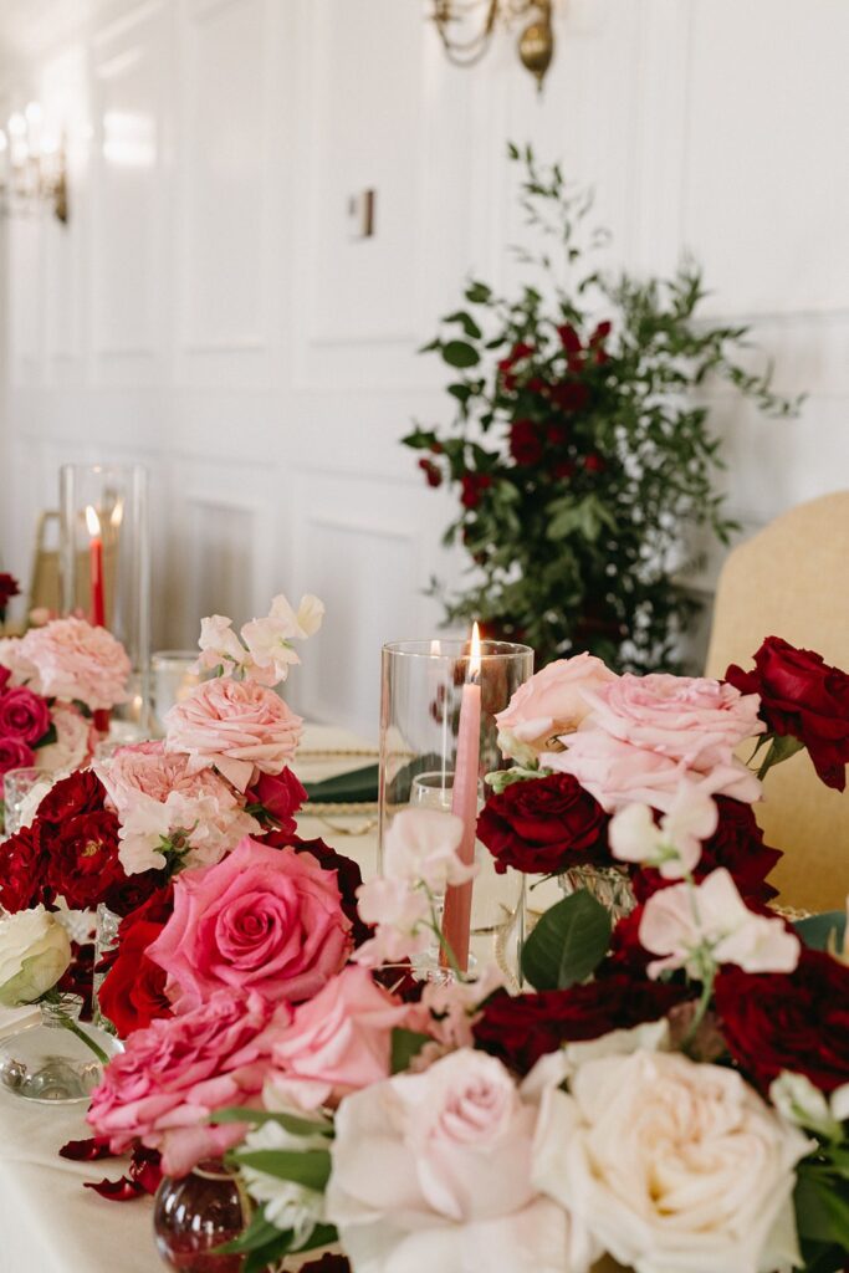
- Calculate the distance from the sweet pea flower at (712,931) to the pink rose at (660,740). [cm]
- 19.4cm
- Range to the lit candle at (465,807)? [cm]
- 119.0cm
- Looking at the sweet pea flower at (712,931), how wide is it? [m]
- 0.044m
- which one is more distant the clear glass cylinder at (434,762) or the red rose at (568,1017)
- the clear glass cylinder
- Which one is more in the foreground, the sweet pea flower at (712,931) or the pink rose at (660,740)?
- the sweet pea flower
